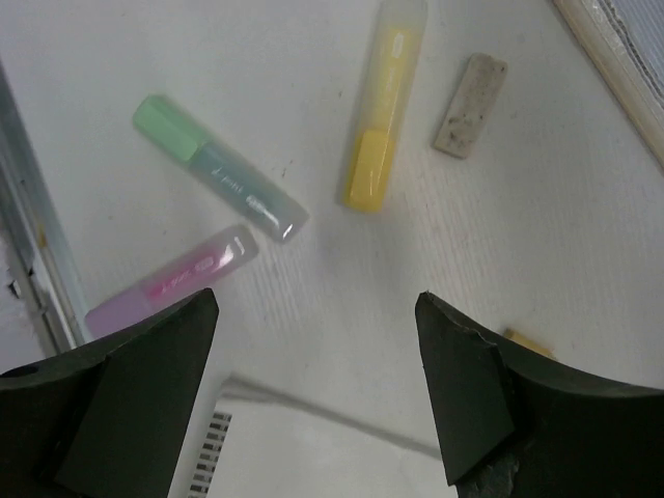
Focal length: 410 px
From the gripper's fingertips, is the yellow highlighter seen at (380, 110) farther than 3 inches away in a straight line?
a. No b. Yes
b

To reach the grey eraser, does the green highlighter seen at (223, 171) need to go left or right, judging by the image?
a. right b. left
a

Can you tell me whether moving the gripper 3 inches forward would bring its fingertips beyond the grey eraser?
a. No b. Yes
a

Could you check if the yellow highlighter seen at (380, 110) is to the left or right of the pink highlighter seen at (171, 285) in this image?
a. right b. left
a

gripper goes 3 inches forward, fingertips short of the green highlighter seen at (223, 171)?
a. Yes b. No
a

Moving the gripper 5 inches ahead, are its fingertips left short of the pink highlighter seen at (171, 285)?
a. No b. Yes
a

